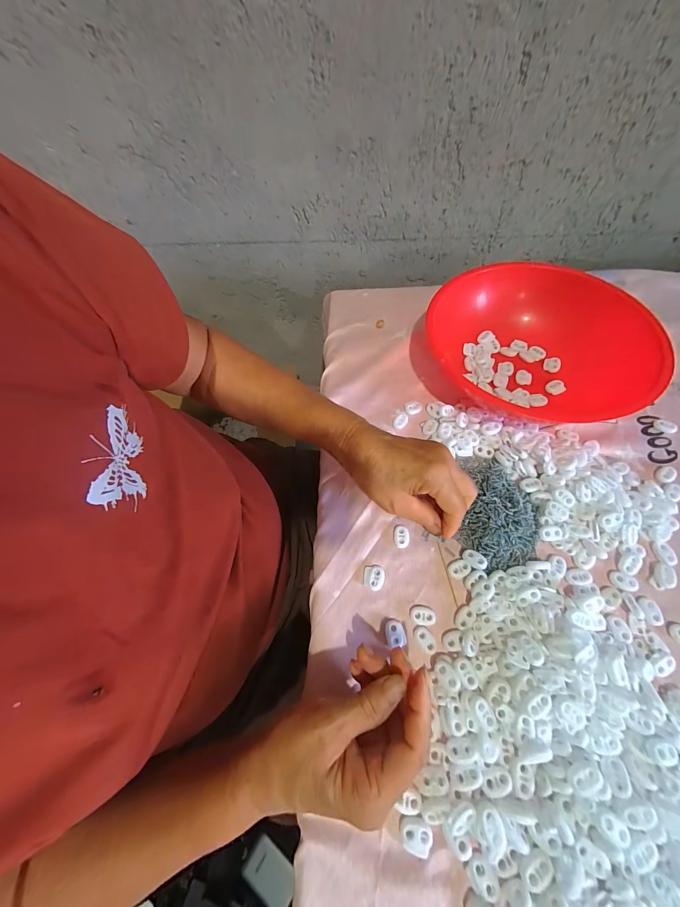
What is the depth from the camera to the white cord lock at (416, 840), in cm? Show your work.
Edges: (417, 817), (417, 857)
True size parallel to the image plane ≈ 2.8 cm
Size in the image = 857 - 817 = 40 px
Focal length ≈ 320 px
Distance = focal length * true size / size in the image = 320 * 2.8 / 40 = 22.4 cm
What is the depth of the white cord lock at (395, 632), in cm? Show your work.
Edges: (392, 619), (398, 648)
True size parallel to the image plane ≈ 2.6 cm
Size in the image = sqrt((398 - 392)^2 + (648 - 619)^2) = 30 px
Distance = focal length * true size / size in the image = 320 * 2.6 / 30 = 27.7 cm
